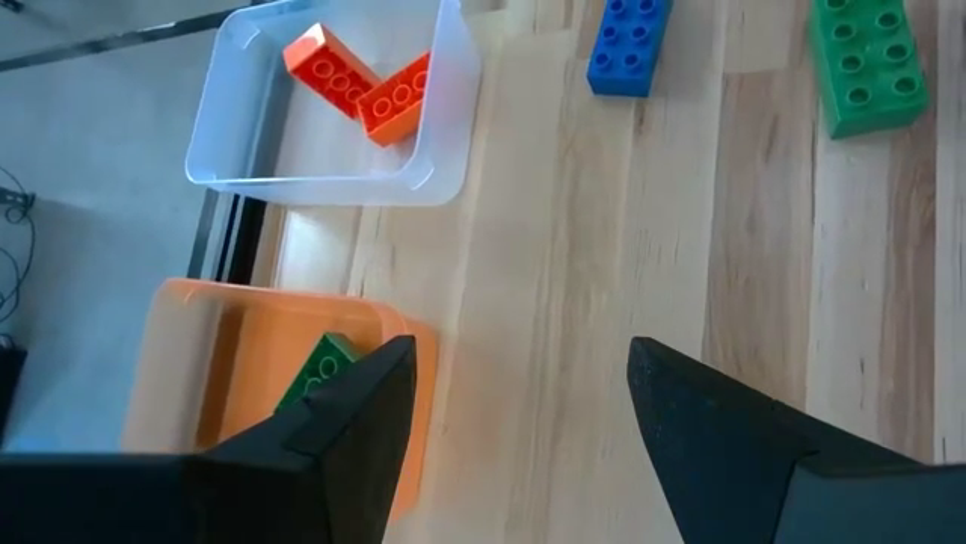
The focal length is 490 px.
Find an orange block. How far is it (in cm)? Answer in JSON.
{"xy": [323, 65], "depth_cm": 30.9}
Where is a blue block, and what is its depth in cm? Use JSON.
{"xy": [622, 67], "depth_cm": 25.7}
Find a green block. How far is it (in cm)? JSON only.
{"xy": [870, 76], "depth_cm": 20.9}
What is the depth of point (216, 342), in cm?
34.2
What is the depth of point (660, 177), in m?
0.256
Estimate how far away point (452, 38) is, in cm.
27.1
